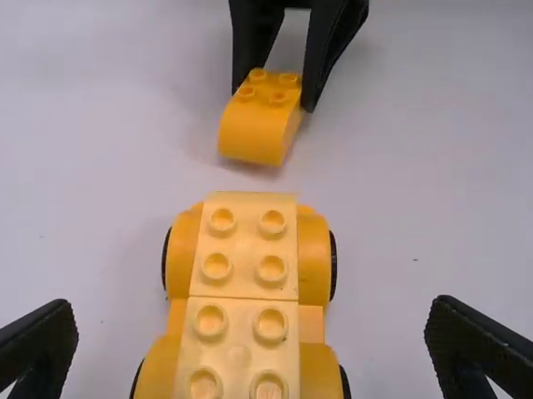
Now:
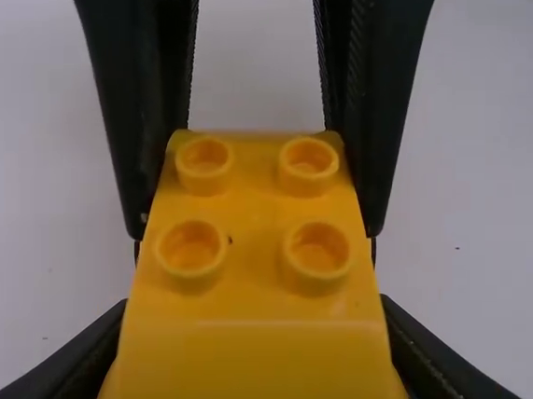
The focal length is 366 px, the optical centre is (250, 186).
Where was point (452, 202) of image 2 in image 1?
[420, 221]
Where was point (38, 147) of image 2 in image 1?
[89, 176]
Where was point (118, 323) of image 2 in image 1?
on the gripper
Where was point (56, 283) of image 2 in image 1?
[107, 284]
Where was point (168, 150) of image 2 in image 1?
moved
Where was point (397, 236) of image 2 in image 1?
[370, 250]
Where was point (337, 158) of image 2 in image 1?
moved
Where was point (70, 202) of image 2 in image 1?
[115, 222]
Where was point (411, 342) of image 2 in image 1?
on the gripper
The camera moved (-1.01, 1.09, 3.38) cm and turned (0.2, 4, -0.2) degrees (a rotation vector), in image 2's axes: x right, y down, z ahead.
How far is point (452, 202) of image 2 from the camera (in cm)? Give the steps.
Match in image 1: (420, 221)
Lens distortion: small
Without the rotation = (420, 221) rotated by (-0.2, -4, 0.2) degrees = (390, 222)
Parallax in x = 390 − 452 = -62 px
Pixels from centre = 390 − 250 = 140 px
Depth = (focal length × move right − pixels from centre × move ahead) ÷ parallax = (366 × (-1.01) − 140 × 3.38) ÷ (-62) = (-369.66 − 473.2) ÷ (-62) = -842.86 ÷ (-62) = 13.6 cm
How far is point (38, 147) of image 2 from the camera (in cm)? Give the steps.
Match in image 1: (89, 176)
Lens distortion: small
Without the rotation = (89, 176) rotated by (-0.2, -4, 0.2) degrees = (58, 176)
Parallax in y = 176 − 147 = 29 px
Pixels from centre = 176 − 186 = -10 px
Depth = (focal length × move down − pixels from centre × move ahead) ÷ parallax = (366 × 1.09 − (-10) × 3.38) ÷ 29 = (398.94 − (-33.8)) ÷ 29 = 432.74 ÷ 29 = 14.9 cm
